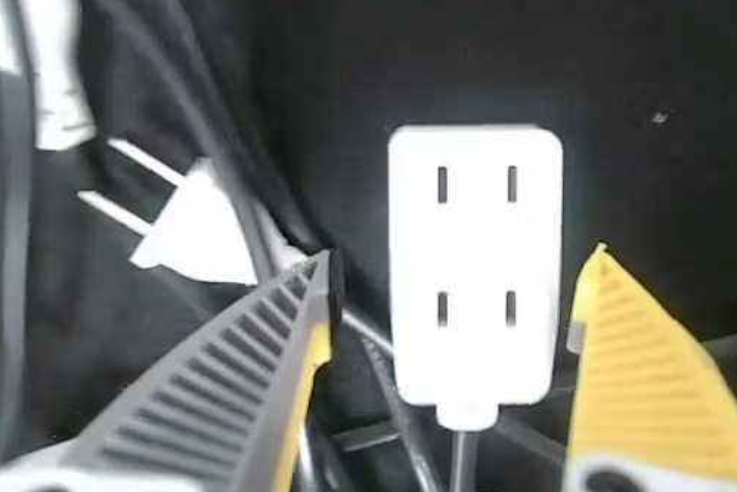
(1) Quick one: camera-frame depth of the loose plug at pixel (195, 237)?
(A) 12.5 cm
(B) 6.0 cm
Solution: (A) 12.5 cm
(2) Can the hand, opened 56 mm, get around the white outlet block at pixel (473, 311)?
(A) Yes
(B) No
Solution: (A) Yes
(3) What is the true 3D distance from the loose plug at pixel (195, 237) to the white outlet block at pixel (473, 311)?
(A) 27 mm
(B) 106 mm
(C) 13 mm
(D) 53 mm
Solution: (D) 53 mm
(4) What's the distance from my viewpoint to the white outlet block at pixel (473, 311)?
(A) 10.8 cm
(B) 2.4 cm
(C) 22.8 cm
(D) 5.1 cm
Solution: (A) 10.8 cm
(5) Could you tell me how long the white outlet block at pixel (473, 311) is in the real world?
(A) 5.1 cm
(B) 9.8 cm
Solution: (A) 5.1 cm
